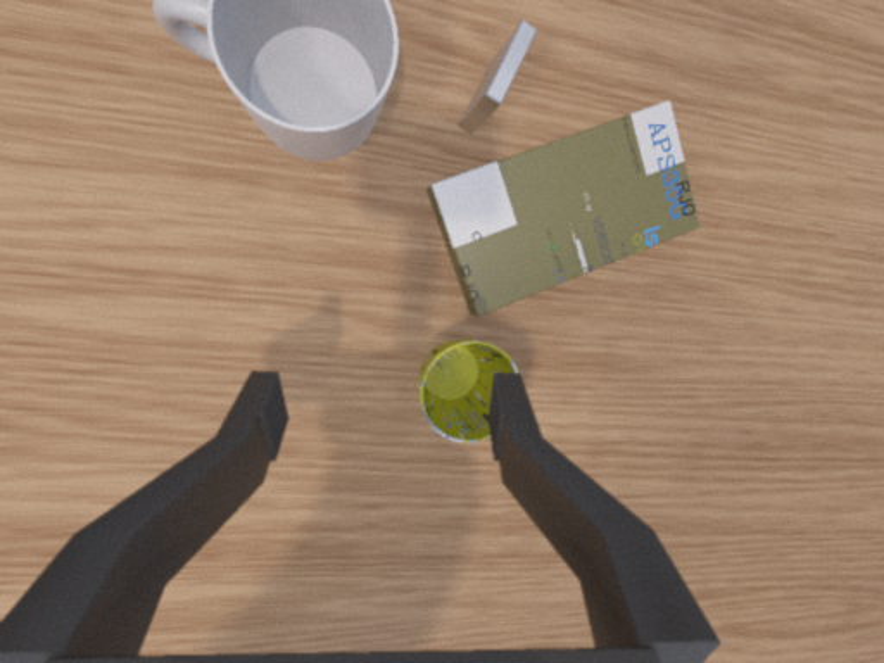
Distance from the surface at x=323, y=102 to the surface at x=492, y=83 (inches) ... 4
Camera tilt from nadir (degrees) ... 14
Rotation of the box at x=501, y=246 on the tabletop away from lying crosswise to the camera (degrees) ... 20
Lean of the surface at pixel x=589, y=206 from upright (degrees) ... 90
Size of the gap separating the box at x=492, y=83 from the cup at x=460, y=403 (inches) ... 4
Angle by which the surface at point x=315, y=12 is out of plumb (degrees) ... 3
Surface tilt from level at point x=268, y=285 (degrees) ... 0
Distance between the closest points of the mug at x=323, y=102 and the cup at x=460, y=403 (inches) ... 4
